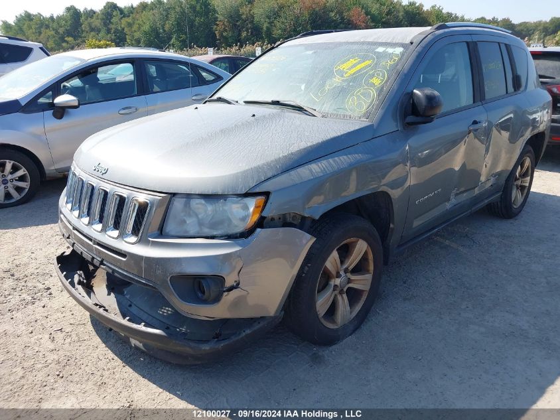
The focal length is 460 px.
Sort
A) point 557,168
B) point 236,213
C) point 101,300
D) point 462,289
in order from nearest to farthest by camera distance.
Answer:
point 236,213, point 101,300, point 462,289, point 557,168

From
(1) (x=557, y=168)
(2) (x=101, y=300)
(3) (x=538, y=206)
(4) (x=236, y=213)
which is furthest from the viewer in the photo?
(1) (x=557, y=168)

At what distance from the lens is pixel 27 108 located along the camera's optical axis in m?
5.35

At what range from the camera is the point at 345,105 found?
3.05 meters

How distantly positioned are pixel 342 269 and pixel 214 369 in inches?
37.7

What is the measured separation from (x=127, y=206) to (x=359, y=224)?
1317 mm

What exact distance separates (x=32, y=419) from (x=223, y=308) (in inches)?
45.1

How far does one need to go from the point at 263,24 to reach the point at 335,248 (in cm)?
8069

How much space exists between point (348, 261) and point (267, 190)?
851mm

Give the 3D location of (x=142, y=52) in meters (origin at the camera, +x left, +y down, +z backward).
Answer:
(1.85, -2.12, -6.22)

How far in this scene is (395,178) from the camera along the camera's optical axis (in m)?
2.94

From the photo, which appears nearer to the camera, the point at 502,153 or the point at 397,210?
the point at 397,210

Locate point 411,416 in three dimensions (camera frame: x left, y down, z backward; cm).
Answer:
(-68, 106, -237)

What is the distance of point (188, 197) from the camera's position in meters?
2.27

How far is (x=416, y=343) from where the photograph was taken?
9.60 feet

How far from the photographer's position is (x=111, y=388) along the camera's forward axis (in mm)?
2549

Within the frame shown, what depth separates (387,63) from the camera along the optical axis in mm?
3185

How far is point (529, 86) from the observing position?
15.5 feet

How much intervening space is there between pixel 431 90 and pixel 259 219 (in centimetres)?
151

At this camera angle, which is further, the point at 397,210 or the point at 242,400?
the point at 397,210

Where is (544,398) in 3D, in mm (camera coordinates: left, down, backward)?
(-1427, 1017, -2491)

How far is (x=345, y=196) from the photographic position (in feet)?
8.60

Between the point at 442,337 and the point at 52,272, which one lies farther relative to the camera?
the point at 52,272
